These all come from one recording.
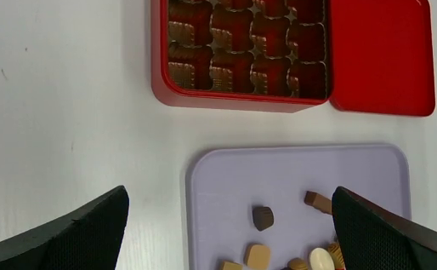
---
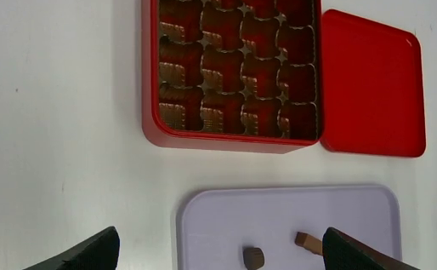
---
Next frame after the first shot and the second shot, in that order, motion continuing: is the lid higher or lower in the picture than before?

Lower

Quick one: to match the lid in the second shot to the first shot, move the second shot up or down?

Up

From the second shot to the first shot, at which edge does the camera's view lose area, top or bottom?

Top

